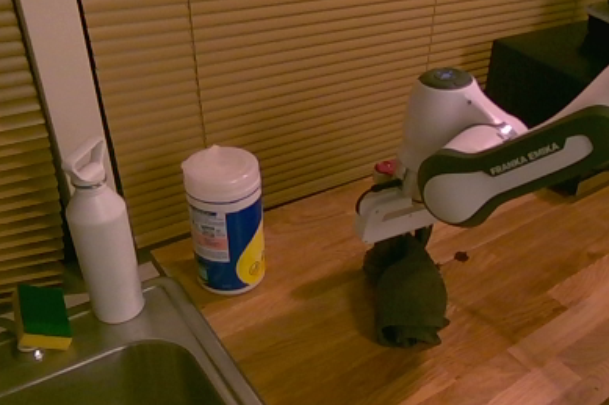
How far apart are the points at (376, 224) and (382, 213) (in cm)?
2.0
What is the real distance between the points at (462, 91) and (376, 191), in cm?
18.4
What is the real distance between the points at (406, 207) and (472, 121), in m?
0.17
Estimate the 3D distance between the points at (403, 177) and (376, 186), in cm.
4.0
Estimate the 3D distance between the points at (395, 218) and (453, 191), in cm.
19.7
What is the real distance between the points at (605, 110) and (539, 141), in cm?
7.1
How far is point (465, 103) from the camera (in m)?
0.77
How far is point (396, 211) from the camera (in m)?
0.89
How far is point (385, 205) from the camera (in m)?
0.86
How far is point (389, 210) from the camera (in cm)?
87.4
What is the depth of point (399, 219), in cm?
90.1
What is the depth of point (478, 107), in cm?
77.5
